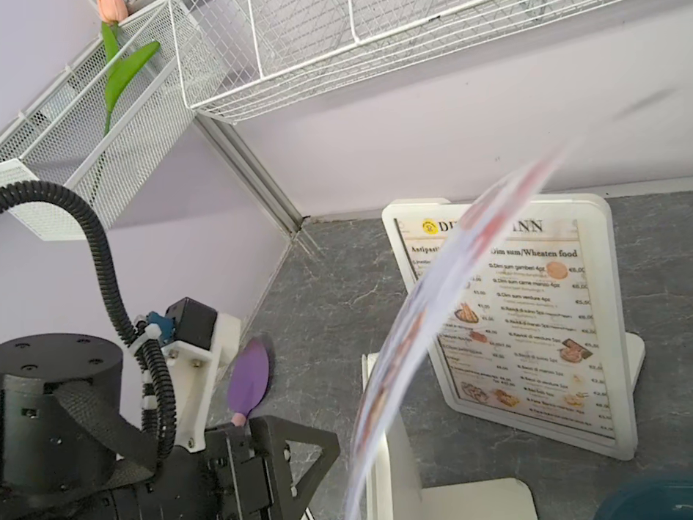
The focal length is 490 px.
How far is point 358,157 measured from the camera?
702 millimetres

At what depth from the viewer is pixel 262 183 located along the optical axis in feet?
2.717

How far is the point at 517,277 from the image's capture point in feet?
1.154

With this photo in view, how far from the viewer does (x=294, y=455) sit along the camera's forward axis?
32.1 centimetres

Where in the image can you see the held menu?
[412,326]

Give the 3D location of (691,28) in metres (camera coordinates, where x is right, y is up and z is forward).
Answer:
(0.289, 0.181, 0.430)

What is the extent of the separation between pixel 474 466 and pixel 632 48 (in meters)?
0.380

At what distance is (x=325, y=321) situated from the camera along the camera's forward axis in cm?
68.0

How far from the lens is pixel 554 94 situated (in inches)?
20.37

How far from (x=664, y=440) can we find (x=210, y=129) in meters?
0.675

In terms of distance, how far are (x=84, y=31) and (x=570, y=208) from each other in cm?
64.4

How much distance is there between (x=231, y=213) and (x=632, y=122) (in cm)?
56.2

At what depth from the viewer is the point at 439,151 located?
63.0 centimetres

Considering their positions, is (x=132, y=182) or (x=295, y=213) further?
(x=295, y=213)

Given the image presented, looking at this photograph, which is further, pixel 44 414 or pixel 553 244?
pixel 553 244

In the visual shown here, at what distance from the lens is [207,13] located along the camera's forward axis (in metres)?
0.616

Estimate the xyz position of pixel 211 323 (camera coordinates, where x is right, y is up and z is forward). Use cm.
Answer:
(-8.4, -3.7, 30.4)

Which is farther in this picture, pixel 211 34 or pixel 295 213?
pixel 295 213
